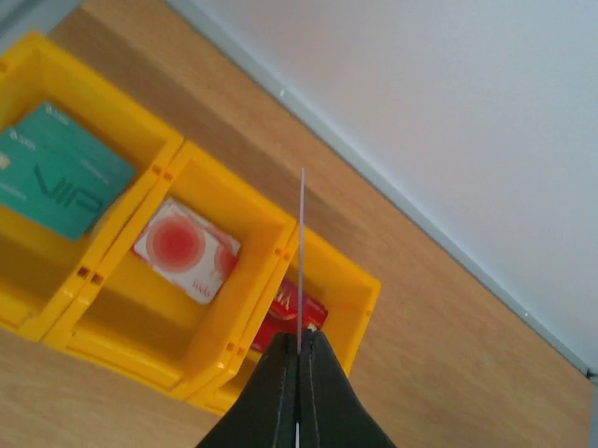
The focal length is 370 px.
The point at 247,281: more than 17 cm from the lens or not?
Yes
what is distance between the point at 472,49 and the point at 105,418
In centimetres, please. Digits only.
44.0
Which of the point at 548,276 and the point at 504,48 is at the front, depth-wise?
point at 504,48
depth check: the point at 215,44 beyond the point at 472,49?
Yes
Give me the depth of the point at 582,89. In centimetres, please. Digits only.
29.7
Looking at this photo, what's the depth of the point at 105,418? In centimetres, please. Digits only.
30.5
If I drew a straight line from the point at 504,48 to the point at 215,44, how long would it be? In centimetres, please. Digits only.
28.6
